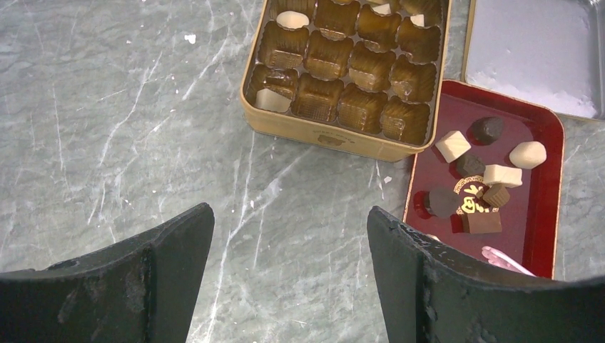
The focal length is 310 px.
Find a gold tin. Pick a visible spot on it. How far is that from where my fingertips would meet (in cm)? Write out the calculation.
Where the fingertips would meet: at (288, 209), depth ≈ 14.9 cm
Gold tin: at (314, 132), depth ≈ 29.1 cm
Forward = object depth - fingertip depth = 29.1 - 14.9 = 14.2 cm
Right of the fingertips ≈ 1.8 cm
Down from the fingertips ≈ -5.6 cm
Straight-line distance = sqrt(forward^2 + right^2 + down^2) = sqrt(14.2^2 + 1.8^2 + (-5.6)^2) = 15.4 cm
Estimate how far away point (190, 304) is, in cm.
12.0
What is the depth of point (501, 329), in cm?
5.4
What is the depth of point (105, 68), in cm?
31.4
